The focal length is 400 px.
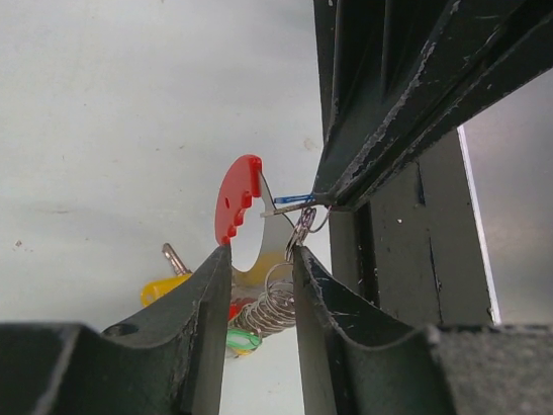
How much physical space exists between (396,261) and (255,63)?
0.781ft

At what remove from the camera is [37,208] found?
0.295m

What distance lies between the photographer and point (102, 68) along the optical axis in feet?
1.139

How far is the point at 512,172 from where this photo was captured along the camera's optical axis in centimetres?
44.8

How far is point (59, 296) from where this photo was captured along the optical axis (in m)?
0.281

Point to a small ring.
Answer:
(300,225)

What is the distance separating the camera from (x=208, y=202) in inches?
13.25

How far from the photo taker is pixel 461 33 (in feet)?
0.303

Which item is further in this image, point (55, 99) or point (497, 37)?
point (55, 99)

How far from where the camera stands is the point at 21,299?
27.3cm

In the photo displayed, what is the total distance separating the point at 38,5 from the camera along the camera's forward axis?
13.75 inches

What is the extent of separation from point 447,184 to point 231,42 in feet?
0.872

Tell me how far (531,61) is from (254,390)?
27.8cm

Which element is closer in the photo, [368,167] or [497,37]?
[497,37]

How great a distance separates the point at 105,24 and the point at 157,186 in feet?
0.554

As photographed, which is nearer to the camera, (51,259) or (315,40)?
(51,259)

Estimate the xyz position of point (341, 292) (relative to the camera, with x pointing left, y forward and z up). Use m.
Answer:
(-0.016, 0.097, -0.021)

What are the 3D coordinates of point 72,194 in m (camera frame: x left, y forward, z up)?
(0.161, 0.306, 0.010)
